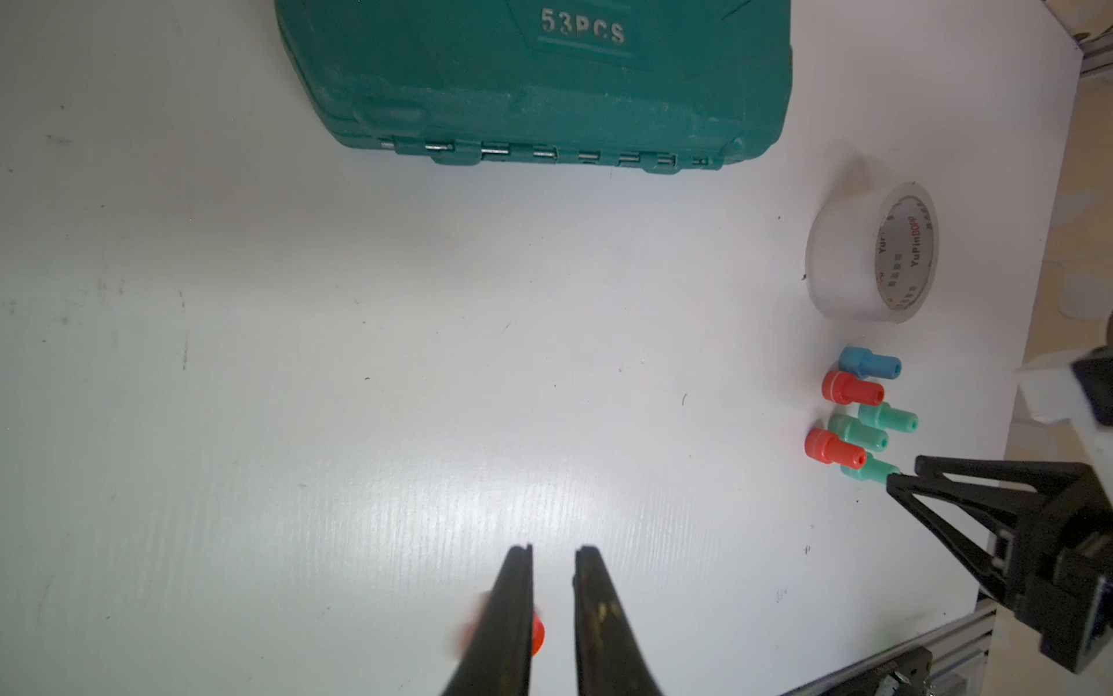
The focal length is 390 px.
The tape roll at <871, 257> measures 10.5 centimeters across.
